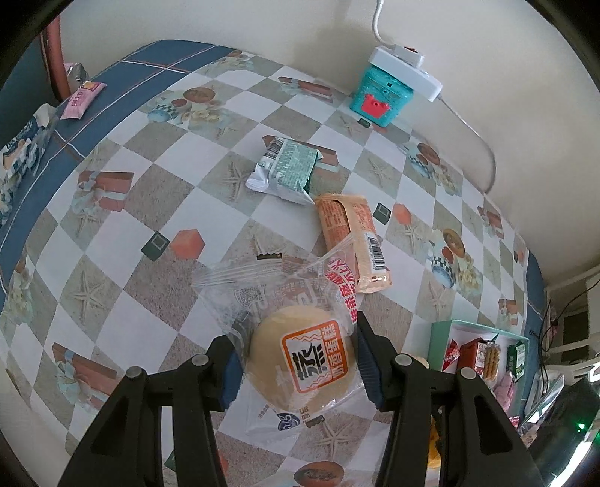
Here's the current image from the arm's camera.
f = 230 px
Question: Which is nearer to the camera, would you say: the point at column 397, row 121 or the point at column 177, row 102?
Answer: Going with the point at column 177, row 102.

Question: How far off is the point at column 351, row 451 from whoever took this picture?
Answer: Roughly 162 millimetres from the viewpoint.

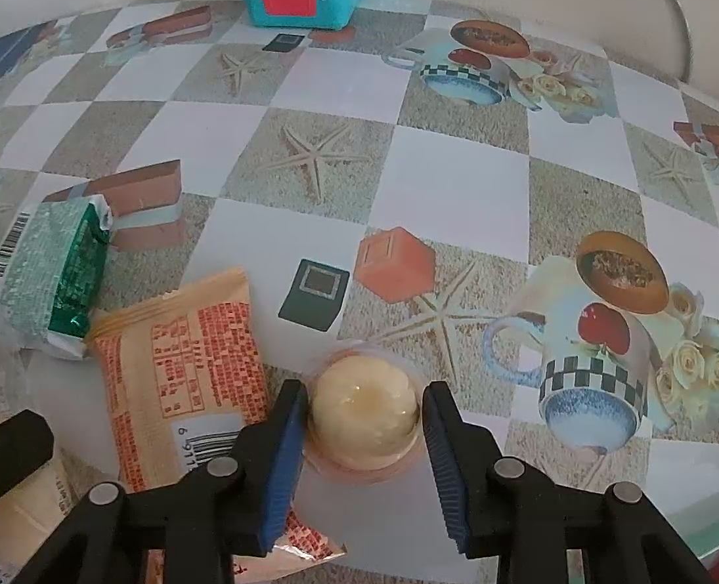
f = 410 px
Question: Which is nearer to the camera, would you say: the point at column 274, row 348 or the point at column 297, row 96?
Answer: Going with the point at column 274, row 348.

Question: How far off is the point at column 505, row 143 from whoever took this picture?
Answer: Roughly 180 millimetres from the viewpoint.

